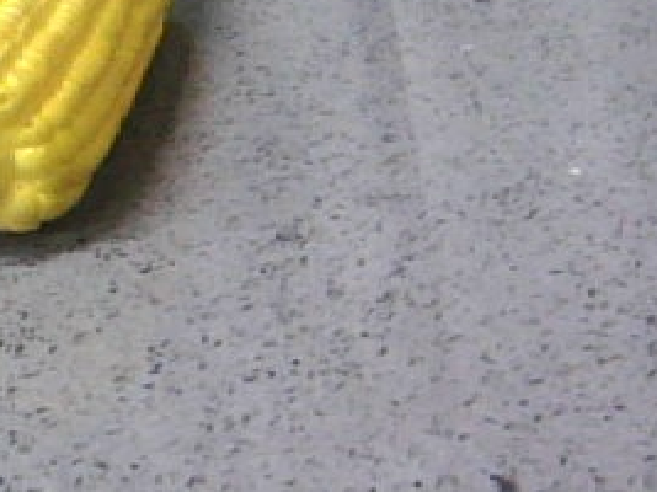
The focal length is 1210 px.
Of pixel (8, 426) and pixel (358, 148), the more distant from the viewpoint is pixel (358, 148).
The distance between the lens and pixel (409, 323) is 23.7cm.
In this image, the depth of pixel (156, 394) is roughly 23.3cm.
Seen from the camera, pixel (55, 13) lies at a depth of 29.6cm.
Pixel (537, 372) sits 21.8cm from the camera.
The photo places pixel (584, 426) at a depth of 20.3cm.
